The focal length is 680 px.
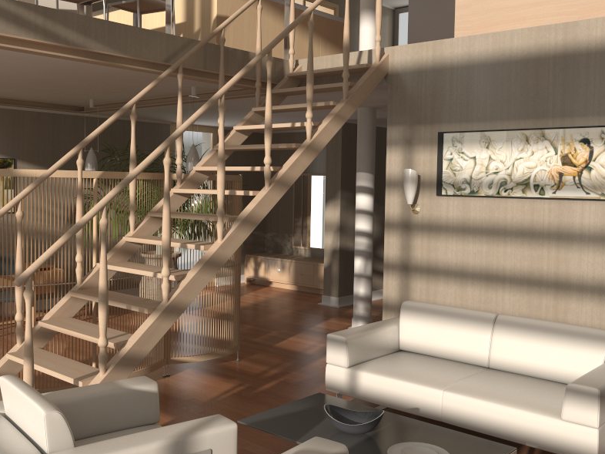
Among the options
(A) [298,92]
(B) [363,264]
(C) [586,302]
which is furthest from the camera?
(B) [363,264]

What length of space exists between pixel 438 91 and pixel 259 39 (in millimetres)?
1582

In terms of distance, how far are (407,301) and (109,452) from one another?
9.56 feet

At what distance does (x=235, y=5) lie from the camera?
7020mm

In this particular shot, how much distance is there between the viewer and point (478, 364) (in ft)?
15.0

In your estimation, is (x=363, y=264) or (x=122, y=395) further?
(x=363, y=264)

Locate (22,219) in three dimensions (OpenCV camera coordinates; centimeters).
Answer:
(-175, -5, 424)

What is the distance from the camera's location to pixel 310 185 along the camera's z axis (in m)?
10.4

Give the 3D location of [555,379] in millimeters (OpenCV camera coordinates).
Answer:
(1550, 934, 4231)

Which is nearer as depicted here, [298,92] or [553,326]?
[553,326]

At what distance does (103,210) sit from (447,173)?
2.70 metres

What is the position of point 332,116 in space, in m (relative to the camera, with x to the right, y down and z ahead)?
(0.22, -0.82, 5.03)

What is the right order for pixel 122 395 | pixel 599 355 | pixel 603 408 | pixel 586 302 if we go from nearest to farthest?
pixel 122 395
pixel 603 408
pixel 599 355
pixel 586 302

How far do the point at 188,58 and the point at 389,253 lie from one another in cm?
221

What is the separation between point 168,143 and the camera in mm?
3908

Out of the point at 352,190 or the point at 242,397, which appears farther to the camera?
the point at 352,190

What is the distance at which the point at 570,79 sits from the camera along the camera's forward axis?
181 inches

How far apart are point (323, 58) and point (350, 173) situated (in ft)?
10.0

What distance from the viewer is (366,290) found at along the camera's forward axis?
7.37 metres

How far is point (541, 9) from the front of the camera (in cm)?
490

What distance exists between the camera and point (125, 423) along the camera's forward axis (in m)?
3.30

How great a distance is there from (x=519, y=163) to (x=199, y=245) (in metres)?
2.32

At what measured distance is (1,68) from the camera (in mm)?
5573
